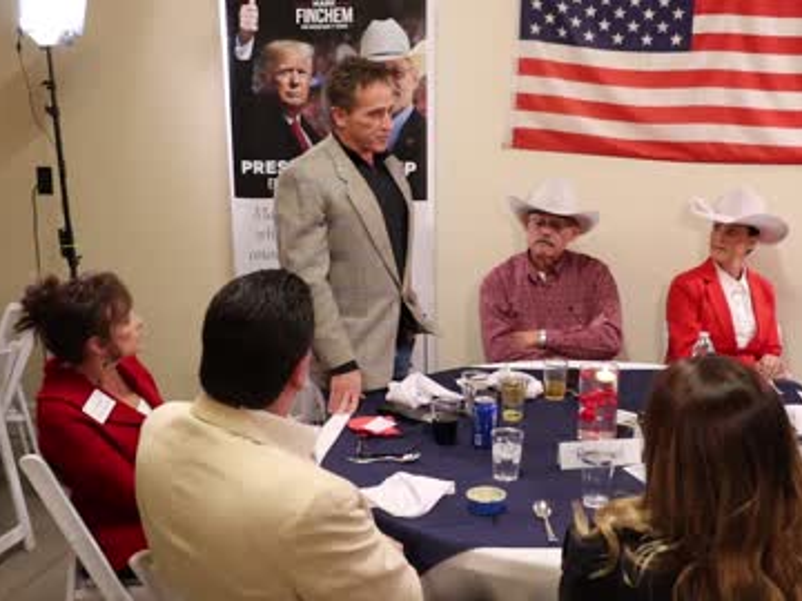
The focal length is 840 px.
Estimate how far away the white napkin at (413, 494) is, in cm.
165.5
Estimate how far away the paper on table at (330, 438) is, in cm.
200.6
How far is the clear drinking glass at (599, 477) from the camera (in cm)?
168.8
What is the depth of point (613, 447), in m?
1.805
